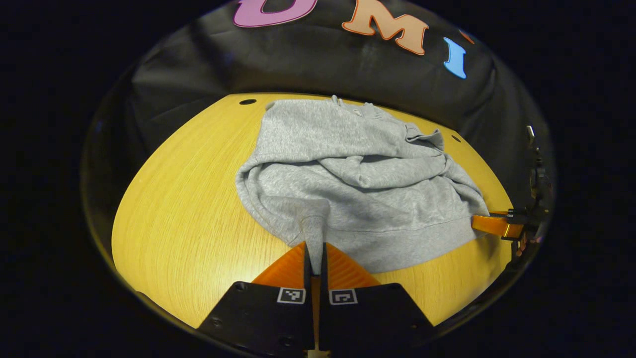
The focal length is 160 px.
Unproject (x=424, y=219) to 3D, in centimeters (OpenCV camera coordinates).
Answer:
(13.9, 5.3, 17.0)

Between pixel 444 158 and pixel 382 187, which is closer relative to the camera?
pixel 382 187

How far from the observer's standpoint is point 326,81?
438 mm

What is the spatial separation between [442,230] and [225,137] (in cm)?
40.0

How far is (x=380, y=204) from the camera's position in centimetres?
17.7

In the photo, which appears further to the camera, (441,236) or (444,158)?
(444,158)

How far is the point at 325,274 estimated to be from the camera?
90mm

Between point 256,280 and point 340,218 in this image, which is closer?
point 256,280

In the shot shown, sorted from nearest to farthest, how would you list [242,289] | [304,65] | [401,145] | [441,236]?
[242,289] < [441,236] < [401,145] < [304,65]

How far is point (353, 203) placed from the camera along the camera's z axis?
0.175 meters

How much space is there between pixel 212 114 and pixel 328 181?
395 millimetres

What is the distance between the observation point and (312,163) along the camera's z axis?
0.715 feet

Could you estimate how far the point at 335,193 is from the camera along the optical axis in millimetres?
178

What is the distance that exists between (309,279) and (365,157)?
20.6cm

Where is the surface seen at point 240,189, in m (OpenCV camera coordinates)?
(-0.092, 0.009, 0.170)

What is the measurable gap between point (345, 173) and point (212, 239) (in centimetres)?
17.8

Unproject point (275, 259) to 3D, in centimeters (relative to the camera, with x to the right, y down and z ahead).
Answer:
(-4.2, 8.4, 13.4)

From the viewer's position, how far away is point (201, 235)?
0.131 meters

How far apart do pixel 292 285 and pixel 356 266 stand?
0.049 metres

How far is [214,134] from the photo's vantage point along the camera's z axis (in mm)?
262

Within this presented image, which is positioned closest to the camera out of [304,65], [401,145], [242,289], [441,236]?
[242,289]

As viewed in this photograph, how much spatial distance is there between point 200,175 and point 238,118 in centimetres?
20.5

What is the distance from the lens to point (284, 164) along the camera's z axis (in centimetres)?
20.8
